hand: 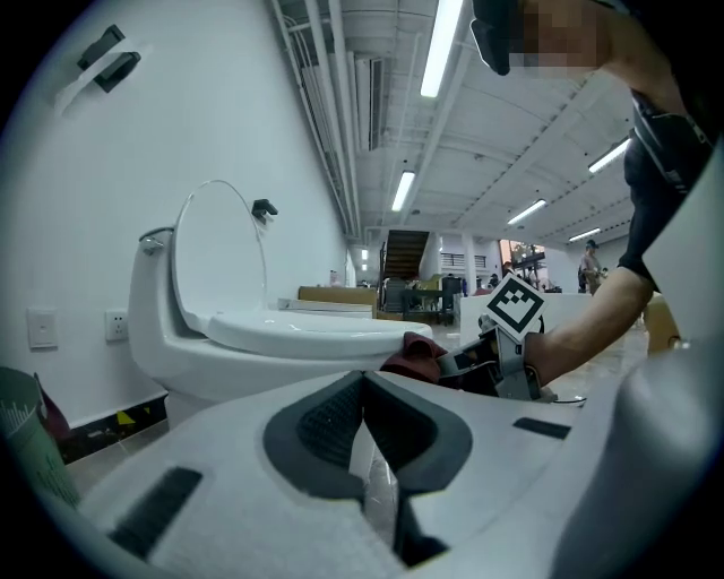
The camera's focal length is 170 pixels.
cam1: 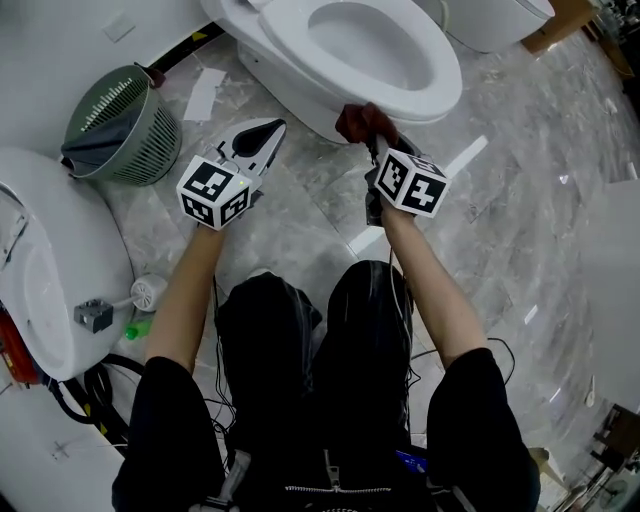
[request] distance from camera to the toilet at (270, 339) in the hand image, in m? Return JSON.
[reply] {"value_m": 0.21}
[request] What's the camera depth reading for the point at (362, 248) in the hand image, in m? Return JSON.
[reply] {"value_m": 5.16}
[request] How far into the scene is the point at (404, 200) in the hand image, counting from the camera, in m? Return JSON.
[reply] {"value_m": 3.27}
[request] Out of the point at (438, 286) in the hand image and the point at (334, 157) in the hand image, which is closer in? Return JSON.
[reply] {"value": "point at (334, 157) in the hand image"}
